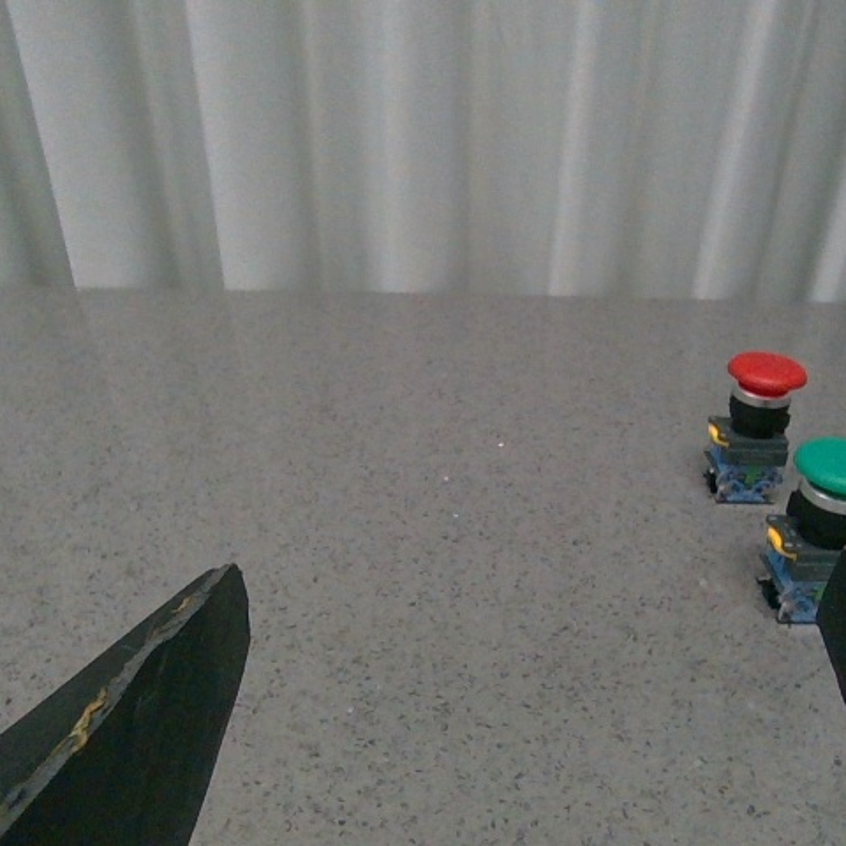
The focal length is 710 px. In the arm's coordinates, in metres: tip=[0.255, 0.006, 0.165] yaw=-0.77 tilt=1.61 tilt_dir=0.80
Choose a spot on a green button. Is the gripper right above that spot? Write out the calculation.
Green button: pixel (845, 467)
Going straight down, the gripper lands: below the picture
Offset right in the picture ≈ 0.145 m
Offset up in the picture ≈ 0.158 m
Picture right, in the arm's axes = (cos(yaw), sin(yaw)) = (cos(-0.77), sin(-0.77)) = (0.718, -0.696)
Picture up, in the arm's axes = (-sin(yaw), cos(yaw)) = (0.696, 0.718)
Move = offset right × picture right + offset up × picture up = 0.145 × (0.718, -0.696) + 0.158 × (0.696, 0.718) = (0.214, 0.013) m
Target = tip + move = (0.255, 0.006) + (0.214, 0.013) = (0.469, 0.019) m
Distance to move = √(0.214² + 0.013²) = 0.214 m
Lined up (within 0.02 m)? 0.214 ≥ 0.02, so no
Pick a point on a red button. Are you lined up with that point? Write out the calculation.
Red button: pixel (767, 374)
Going straight down, the gripper lands: below the picture
Offset right in the picture ≈ 0.146 m
Offset up in the picture ≈ 0.242 m
Picture right, in the arm's axes = (cos(yaw), sin(yaw)) = (cos(-0.77), sin(-0.77)) = (0.718, -0.696)
Picture up, in the arm's axes = (-sin(yaw), cos(yaw)) = (0.696, 0.718)
Move = offset right × picture right + offset up × picture up = 0.146 × (0.718, -0.696) + 0.242 × (0.696, 0.718) = (0.273, 0.072) m
Target = tip + move = (0.255, 0.006) + (0.273, 0.072) = (0.528, 0.078) m
Distance to move = √(0.273² + 0.072²) = 0.282 m
Lined up (within 0.02 m)? 0.282 ≥ 0.02, so no
